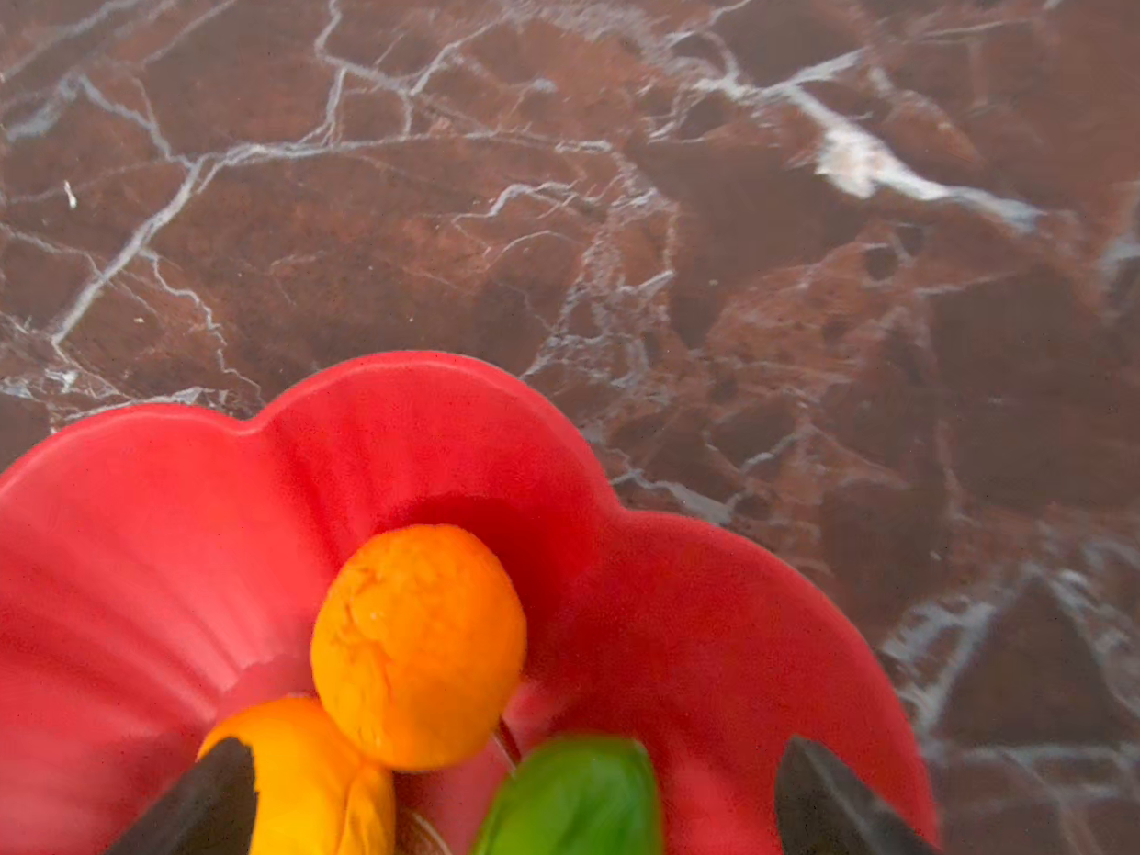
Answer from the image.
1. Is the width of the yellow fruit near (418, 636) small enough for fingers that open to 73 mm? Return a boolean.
True
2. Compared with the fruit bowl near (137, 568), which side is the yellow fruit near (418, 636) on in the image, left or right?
right
